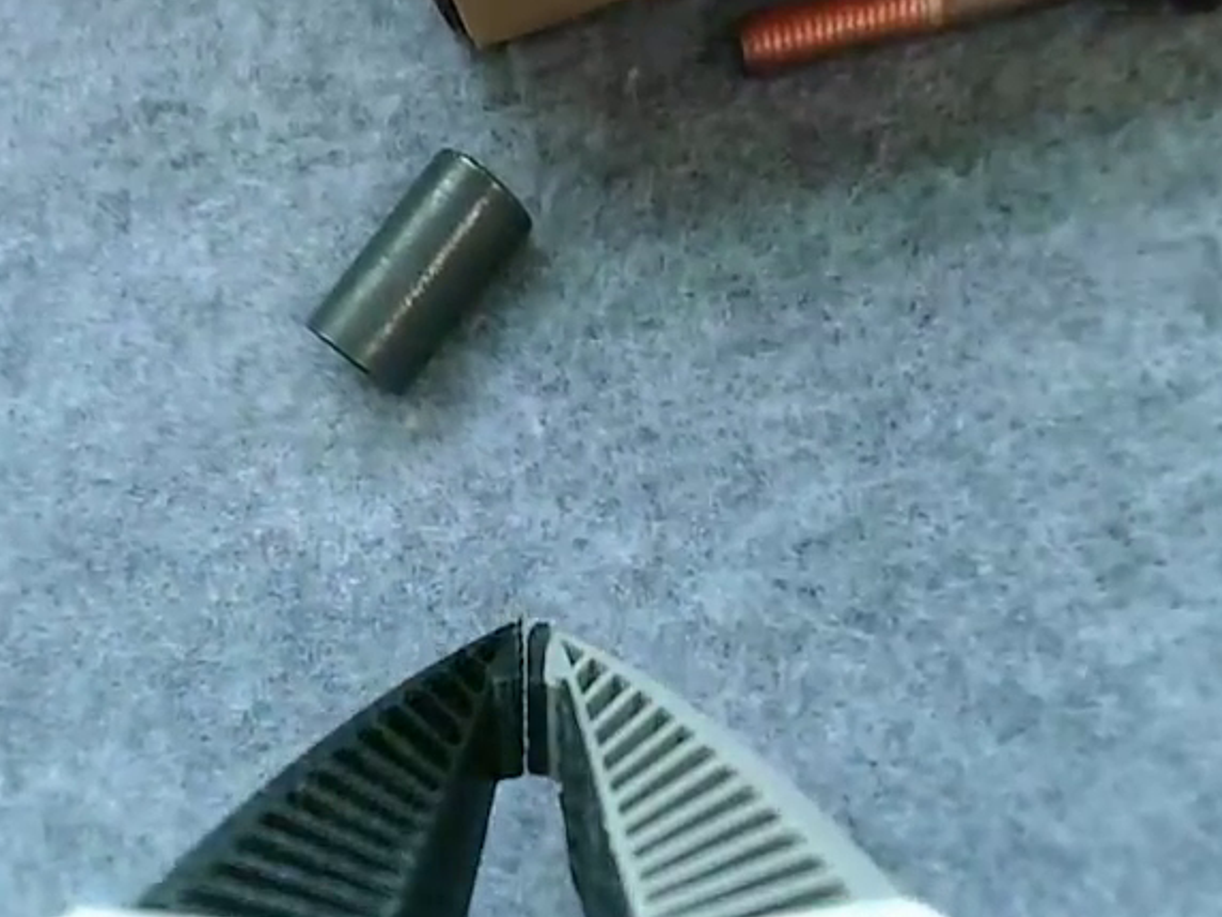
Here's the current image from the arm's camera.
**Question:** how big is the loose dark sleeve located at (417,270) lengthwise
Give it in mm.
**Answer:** 33

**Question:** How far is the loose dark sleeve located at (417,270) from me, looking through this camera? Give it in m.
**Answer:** 0.14

